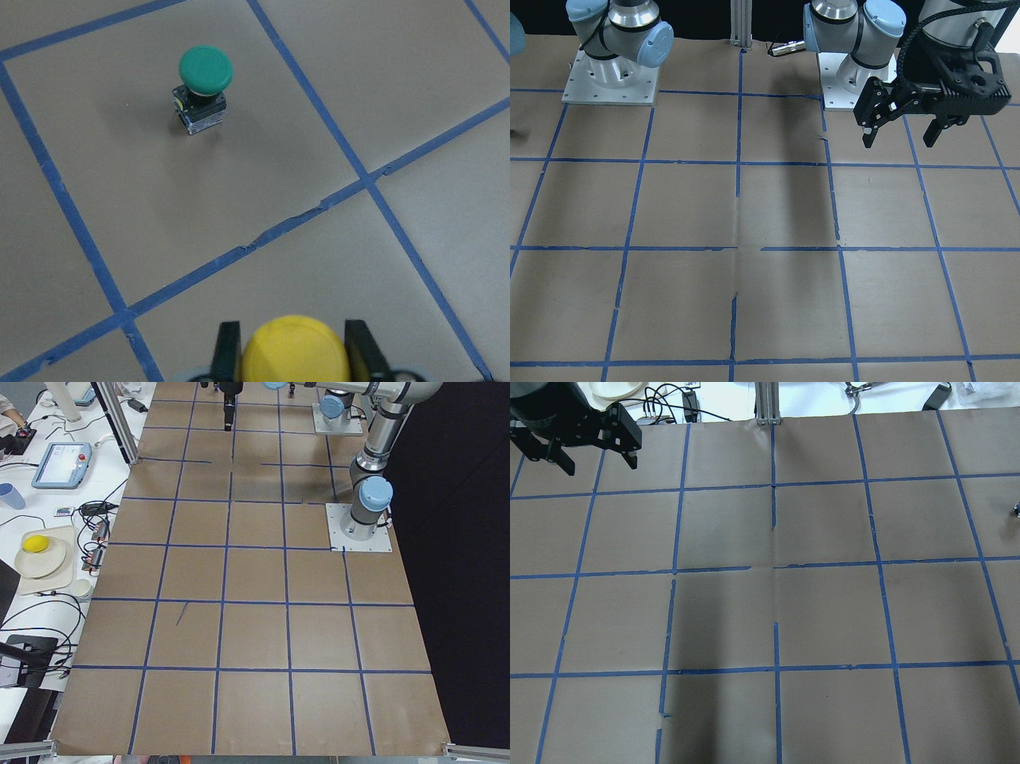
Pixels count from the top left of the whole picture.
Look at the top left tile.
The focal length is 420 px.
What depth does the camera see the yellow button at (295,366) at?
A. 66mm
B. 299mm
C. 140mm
C.
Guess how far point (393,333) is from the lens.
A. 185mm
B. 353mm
B.
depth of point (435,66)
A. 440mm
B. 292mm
A.
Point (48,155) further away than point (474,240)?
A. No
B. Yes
A.
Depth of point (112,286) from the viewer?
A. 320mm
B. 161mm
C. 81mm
A.
